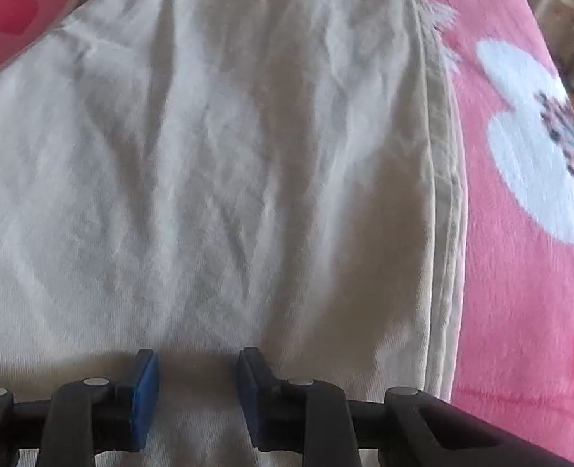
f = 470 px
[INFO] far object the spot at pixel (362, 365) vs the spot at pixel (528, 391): The spot at pixel (528, 391).
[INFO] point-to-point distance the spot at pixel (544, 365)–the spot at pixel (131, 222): 19.6 cm.
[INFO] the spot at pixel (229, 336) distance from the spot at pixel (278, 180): 6.6 cm.
